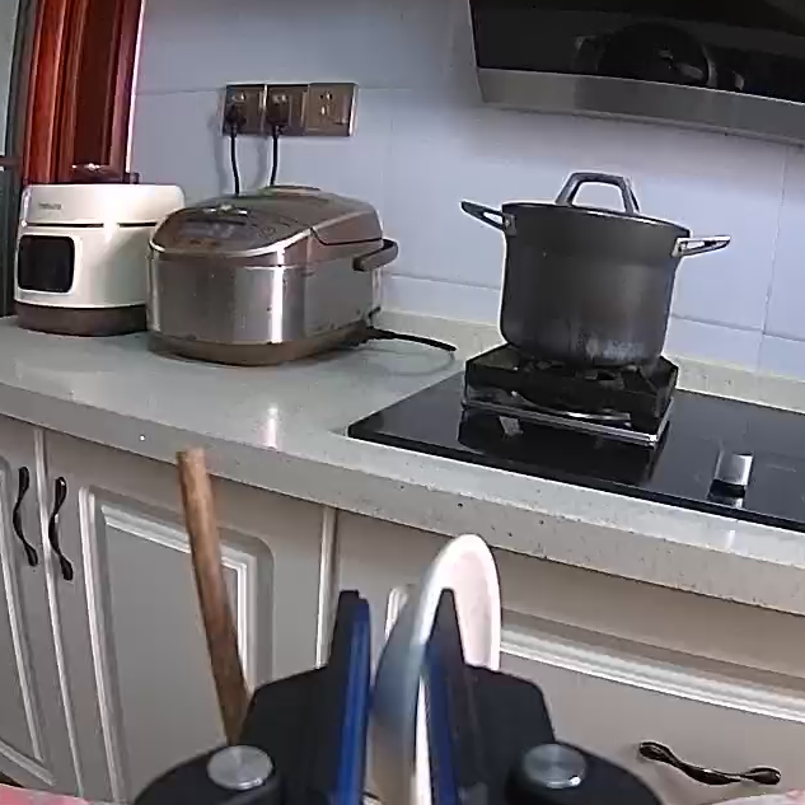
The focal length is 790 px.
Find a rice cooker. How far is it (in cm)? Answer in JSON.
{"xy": [261, 281], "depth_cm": 92.8}
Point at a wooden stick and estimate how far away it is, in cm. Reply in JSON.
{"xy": [223, 605], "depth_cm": 14.6}
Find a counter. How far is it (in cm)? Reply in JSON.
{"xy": [274, 427], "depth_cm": 73.7}
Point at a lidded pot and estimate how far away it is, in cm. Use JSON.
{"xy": [591, 281], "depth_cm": 76.8}
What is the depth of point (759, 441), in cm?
80.9
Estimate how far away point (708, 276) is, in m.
1.046
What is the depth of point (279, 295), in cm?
94.3
